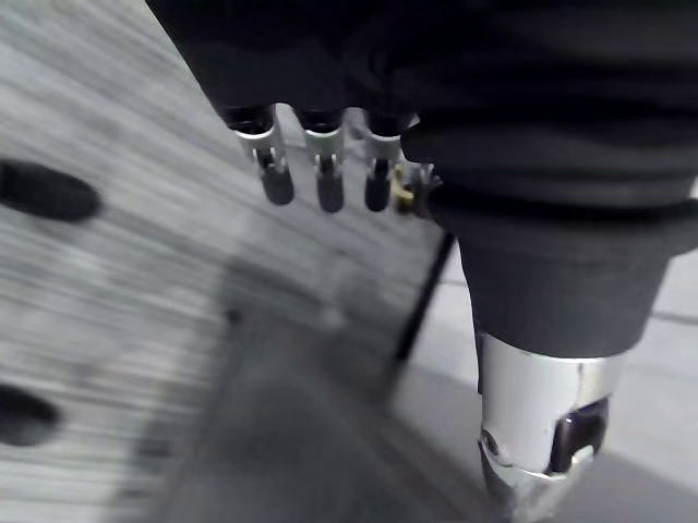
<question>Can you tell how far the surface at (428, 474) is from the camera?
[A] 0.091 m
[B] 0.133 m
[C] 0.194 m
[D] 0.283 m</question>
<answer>[C] 0.194 m</answer>
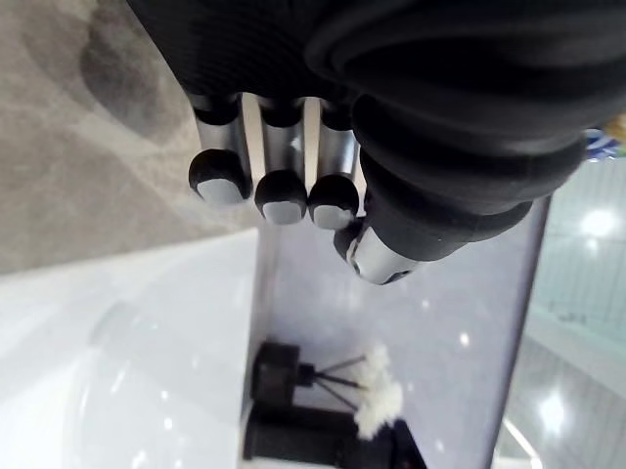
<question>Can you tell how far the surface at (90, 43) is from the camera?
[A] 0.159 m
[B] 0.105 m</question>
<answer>[B] 0.105 m</answer>
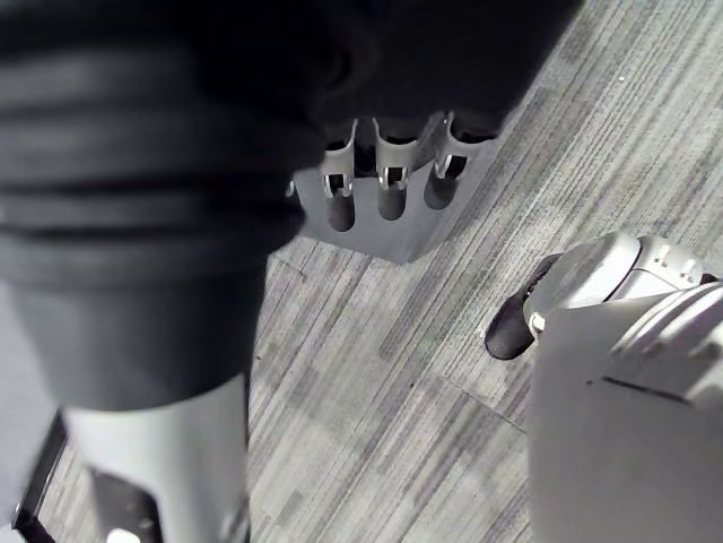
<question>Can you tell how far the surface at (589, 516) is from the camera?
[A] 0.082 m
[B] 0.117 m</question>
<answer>[B] 0.117 m</answer>
